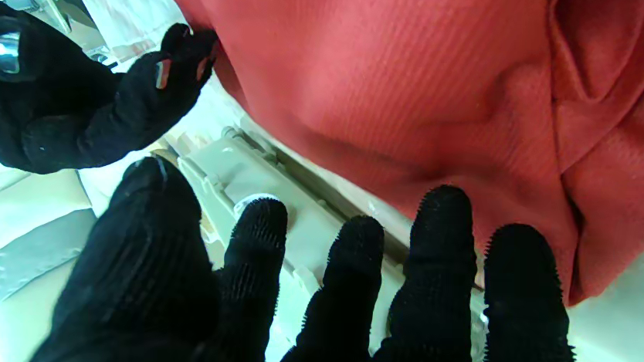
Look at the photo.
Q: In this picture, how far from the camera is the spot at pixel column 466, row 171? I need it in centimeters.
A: 13.4 cm
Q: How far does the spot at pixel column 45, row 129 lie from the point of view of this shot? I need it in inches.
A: 7.1 in
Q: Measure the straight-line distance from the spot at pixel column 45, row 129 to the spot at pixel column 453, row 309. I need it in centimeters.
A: 18.2 cm
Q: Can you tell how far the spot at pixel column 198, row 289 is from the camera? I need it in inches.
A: 2.6 in
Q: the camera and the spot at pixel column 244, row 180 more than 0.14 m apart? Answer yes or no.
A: yes
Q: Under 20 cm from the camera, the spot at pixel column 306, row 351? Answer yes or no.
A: yes
